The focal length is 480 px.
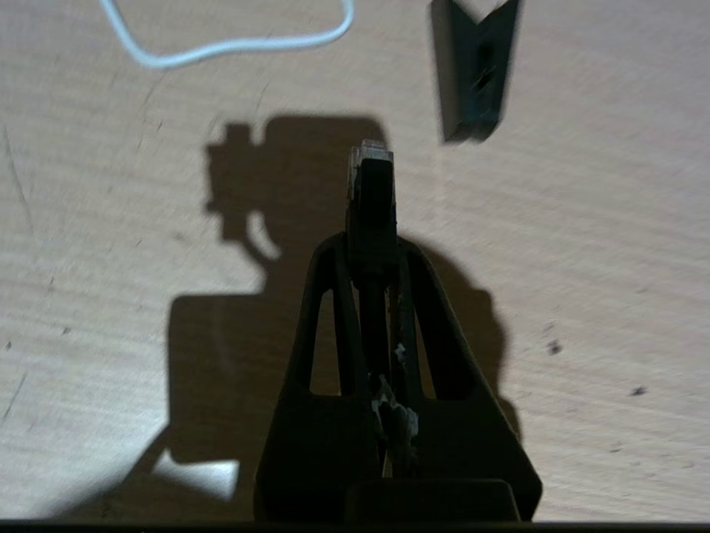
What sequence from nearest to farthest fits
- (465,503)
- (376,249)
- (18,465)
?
(465,503) → (376,249) → (18,465)

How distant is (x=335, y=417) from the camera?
8.4 cm

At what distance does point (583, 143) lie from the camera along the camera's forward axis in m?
0.215

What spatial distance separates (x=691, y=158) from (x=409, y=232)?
5.12 inches

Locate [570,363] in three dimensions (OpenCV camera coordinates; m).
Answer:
(0.093, 0.042, 0.212)

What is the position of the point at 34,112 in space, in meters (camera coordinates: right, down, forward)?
(-0.126, -0.061, 0.180)

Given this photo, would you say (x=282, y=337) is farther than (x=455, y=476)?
Yes

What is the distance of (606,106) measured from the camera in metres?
0.218

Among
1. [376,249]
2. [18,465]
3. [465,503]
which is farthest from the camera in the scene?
[18,465]

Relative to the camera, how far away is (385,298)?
0.107m

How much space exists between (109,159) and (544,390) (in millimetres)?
206

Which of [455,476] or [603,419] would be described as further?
[603,419]

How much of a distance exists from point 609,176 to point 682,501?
140 mm

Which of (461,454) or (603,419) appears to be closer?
(461,454)

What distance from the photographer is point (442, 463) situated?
7.8 centimetres

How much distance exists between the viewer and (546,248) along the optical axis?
21.0cm

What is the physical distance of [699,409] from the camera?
0.708ft

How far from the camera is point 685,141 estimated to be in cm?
21.9

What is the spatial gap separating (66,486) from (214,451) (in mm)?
54

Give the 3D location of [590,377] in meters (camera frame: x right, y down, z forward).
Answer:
(0.102, 0.048, 0.212)

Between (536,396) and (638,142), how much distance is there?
0.120 meters

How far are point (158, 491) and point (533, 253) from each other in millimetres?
179

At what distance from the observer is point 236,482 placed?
17.9 cm
